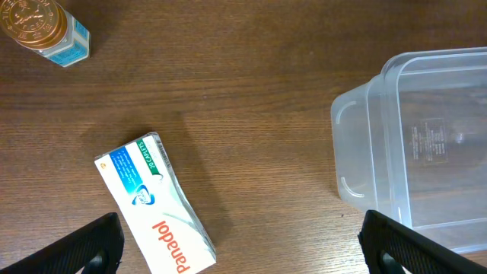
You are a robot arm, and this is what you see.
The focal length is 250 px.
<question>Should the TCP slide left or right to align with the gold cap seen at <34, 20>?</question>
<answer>Hmm, left.</answer>
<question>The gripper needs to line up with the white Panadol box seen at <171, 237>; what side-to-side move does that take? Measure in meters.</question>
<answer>From here, 0.057 meters left.</answer>
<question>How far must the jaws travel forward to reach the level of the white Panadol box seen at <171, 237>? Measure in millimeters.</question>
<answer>70 millimeters.</answer>
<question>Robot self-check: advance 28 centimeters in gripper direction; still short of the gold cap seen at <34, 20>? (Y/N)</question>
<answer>N</answer>
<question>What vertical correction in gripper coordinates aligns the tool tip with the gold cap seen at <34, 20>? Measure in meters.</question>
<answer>Move 0.071 meters up.</answer>
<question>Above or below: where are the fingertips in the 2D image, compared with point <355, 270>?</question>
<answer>The fingertips appear above point <355, 270> in the 2D image.</answer>
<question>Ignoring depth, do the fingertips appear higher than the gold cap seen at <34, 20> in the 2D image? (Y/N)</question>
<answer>N.</answer>
